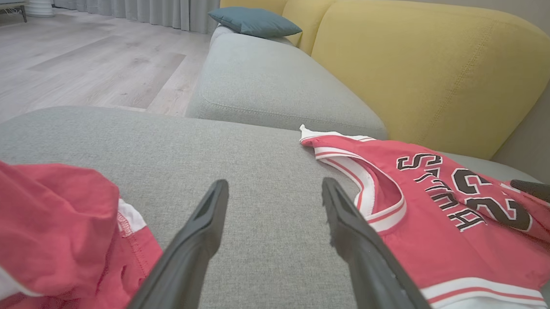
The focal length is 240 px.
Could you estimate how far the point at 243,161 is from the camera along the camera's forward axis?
0.990 ft

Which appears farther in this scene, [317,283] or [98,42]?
[98,42]

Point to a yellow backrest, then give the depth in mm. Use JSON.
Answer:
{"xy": [424, 67], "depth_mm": 645}

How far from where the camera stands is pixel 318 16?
1512mm

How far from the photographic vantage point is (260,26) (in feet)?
4.917

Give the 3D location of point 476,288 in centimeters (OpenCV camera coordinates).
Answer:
(17.5, 11.7, 19.3)

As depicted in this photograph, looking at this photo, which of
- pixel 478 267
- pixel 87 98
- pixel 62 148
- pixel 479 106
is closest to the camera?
pixel 478 267

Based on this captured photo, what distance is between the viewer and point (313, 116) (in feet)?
2.018

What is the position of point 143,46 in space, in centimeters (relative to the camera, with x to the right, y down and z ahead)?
(-116.0, -95.6, 209.7)

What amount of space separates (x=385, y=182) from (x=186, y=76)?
1.676 meters

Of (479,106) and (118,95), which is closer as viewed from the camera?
(479,106)

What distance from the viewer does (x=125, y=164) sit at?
0.836 ft

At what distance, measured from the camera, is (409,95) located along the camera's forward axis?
26.94 inches

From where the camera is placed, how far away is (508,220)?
28.2 cm

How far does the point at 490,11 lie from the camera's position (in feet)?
1.858

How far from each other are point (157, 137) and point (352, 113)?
0.518 metres

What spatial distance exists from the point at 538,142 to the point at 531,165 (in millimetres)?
66

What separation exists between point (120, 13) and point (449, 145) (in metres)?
3.853
